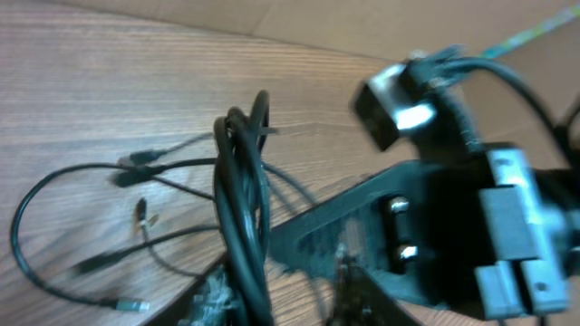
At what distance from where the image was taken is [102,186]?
30.7 cm

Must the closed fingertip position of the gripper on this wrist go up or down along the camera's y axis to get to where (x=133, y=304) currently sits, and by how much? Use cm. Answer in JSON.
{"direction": "down", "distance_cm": 10.9}

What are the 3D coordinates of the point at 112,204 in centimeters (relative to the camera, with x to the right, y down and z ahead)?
(-18.8, 4.3, 30.8)

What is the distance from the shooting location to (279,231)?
13.5 centimetres

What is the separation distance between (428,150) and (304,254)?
89 mm

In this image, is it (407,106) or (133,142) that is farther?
(133,142)

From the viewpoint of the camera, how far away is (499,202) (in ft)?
0.358

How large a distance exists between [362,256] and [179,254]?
0.865 ft

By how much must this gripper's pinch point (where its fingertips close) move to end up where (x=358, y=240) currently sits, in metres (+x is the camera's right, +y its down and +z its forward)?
(0.031, 0.001, 0.036)

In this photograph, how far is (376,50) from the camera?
0.646 m

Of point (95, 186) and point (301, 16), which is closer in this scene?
point (95, 186)

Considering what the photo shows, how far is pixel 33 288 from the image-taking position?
0.258 meters

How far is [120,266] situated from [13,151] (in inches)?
5.80

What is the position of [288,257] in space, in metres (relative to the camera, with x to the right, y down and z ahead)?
(-0.001, 0.042, 0.131)

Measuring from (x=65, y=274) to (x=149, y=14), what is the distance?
319 millimetres

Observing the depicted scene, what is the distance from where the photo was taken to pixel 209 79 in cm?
41.6

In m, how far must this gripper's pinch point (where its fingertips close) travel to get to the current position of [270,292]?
0.315

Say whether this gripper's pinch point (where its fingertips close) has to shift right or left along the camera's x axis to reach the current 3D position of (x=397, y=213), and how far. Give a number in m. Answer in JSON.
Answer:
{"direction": "right", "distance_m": 0.047}

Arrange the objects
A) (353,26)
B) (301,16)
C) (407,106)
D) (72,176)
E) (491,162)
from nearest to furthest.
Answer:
(491,162)
(407,106)
(72,176)
(301,16)
(353,26)

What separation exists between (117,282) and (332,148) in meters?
0.364

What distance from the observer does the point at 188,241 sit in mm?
340

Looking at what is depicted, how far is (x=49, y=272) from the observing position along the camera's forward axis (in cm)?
26.6

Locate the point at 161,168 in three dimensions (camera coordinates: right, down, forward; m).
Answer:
(-0.152, 0.006, 0.346)

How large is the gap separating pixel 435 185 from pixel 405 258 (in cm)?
3.5

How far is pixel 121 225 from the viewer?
0.308m

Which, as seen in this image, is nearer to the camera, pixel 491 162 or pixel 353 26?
pixel 491 162

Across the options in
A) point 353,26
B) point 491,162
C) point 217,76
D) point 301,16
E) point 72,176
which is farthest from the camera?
point 353,26
